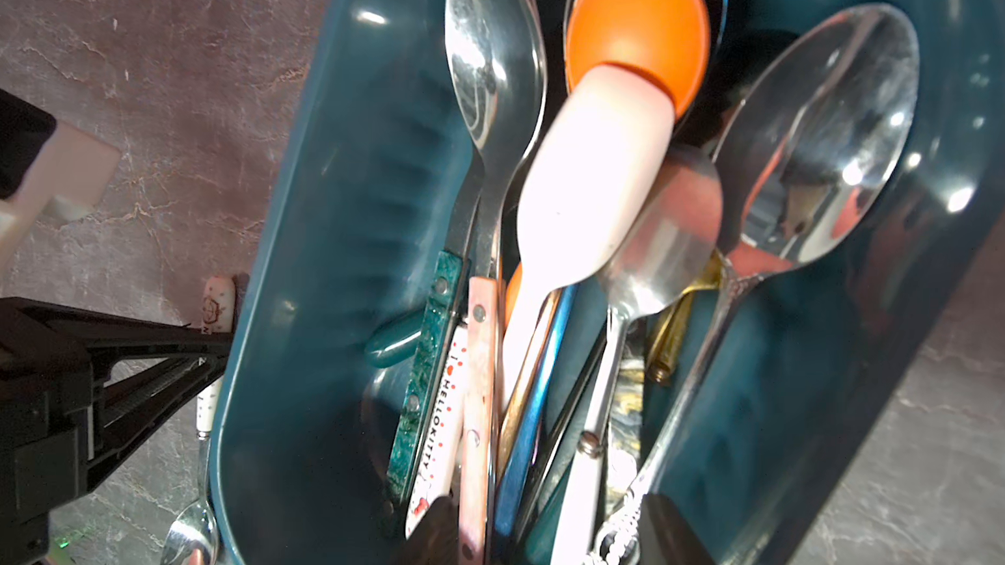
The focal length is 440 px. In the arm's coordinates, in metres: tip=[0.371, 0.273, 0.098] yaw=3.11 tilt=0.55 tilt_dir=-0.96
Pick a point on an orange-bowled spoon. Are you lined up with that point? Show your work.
Orange-bowled spoon: at (641, 21)
Where the gripper would land: (605, 432)
Gap right in the image ≈ 0.013 m
Gap up in the image ≈ 0.112 m
Image right, in the arm's axes = (cos(yaw), sin(yaw)) = (cos(3.11), sin(3.11)) = (-1.000, 0.032)
Image up, in the arm's axes = (-sin(yaw), cos(yaw)) = (-0.032, -1.000)
Move = gap right × image right + gap up × image up = 0.013 × (-1.000, 0.032) + 0.112 × (-0.032, -1.000) = (-0.017, -0.112) m
New position = tip + move = (0.371, 0.273) + (-0.017, -0.112) = (0.354, 0.161) m
Length of the move = √((-0.017)² + (-0.112)²) = 0.113 m
Lined up (within 0.02 m)? 0.113 ≥ 0.02, so no
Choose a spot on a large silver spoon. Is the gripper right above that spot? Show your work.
Large silver spoon: at (817, 128)
Where the gripper would land: (605, 432)
Gap right in the image ≈ 0.057 m
Gap up in the image ≈ 0.085 m
Image right, in the arm's axes = (cos(yaw), sin(yaw)) = (cos(3.11), sin(3.11)) = (-1.000, 0.032)
Image up, in the arm's axes = (-sin(yaw), cos(yaw)) = (-0.032, -1.000)
Move = gap right × image right + gap up × image up = 0.057 × (-1.000, 0.032) + 0.085 × (-0.032, -1.000) = (-0.060, -0.083) m
New position = tip + move = (0.371, 0.273) + (-0.060, -0.083) = (0.311, 0.190) m
Length of the move = √((-0.060)² + (-0.083)²) = 0.102 m
Lined up (within 0.02 m)? 0.102 ≥ 0.02, so no
